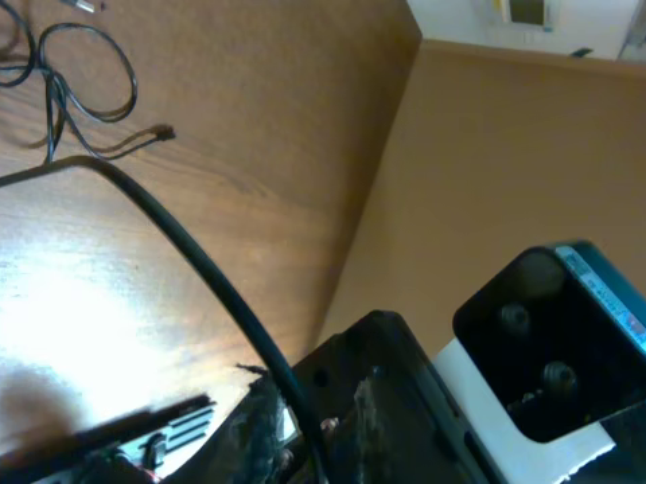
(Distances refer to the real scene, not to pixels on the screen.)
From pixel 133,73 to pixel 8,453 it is 374 mm.
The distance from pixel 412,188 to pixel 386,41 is 293 mm.
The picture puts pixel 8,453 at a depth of 413 mm.
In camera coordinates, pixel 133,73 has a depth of 392 mm.
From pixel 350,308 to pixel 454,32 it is 603 mm.
